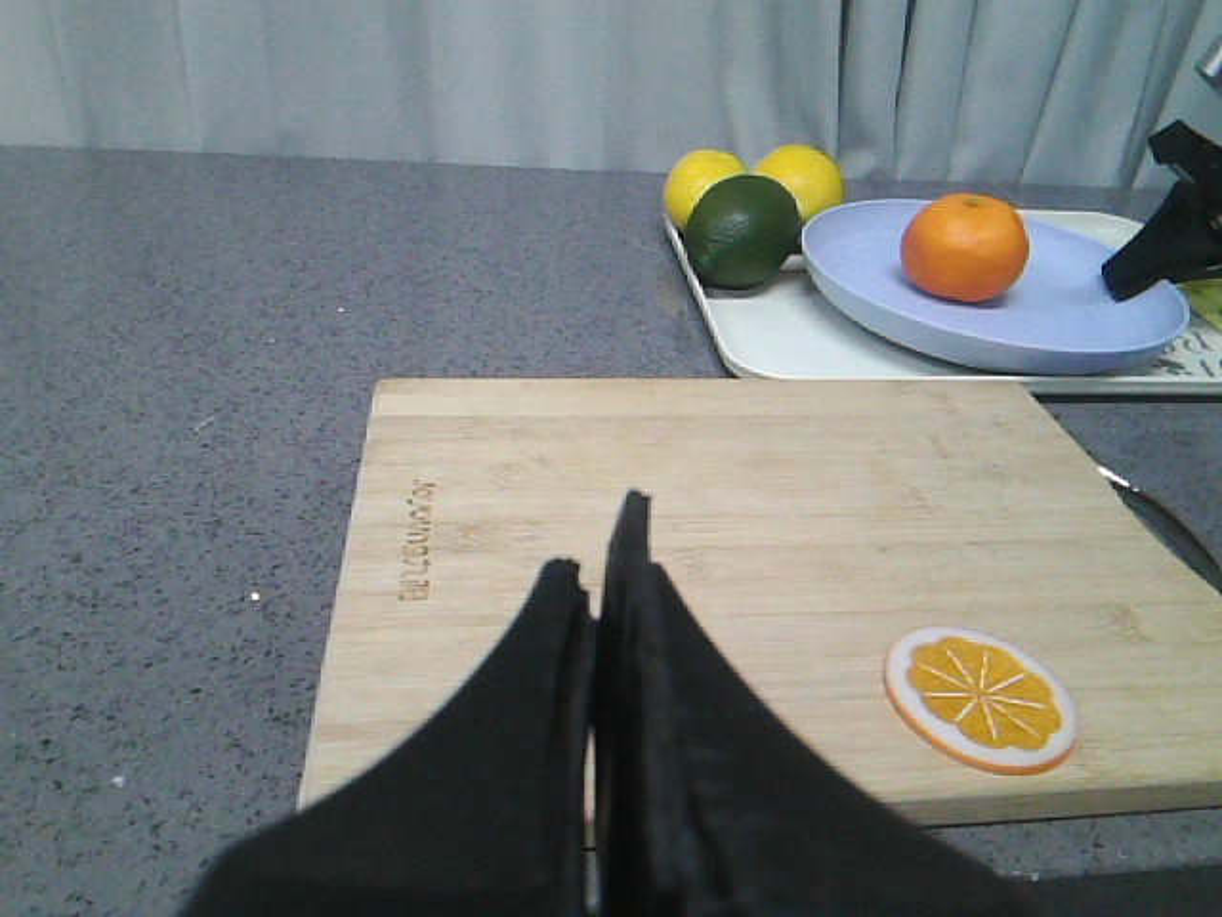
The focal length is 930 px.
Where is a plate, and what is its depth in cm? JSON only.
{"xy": [1054, 325], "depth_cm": 58.3}
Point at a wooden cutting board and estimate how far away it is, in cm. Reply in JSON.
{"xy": [833, 516], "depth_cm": 38.0}
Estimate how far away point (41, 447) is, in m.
0.41
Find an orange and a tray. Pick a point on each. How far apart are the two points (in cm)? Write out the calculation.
Orange: pixel (965, 249), depth ~ 56.1 cm
Tray: pixel (778, 333), depth ~ 55.5 cm
Offset in the image plane ~ 12.3 cm
Depth offset = 56.1 - 55.5 = 0.6 cm
Distance = sqrt(offset in the image plane**2 + depth offset**2) = sqrt(12.3**2 + 0.6**2) = 12.3 cm
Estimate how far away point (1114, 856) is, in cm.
27.5
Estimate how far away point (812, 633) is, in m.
0.32
